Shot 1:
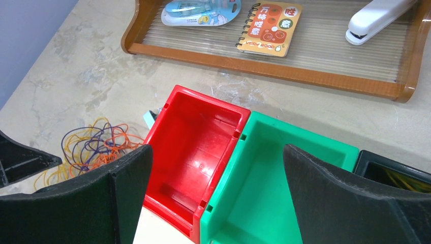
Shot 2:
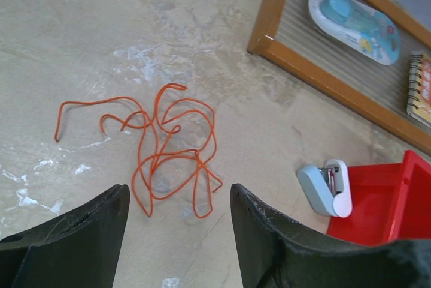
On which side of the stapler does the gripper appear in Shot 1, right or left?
left
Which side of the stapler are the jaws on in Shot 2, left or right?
left
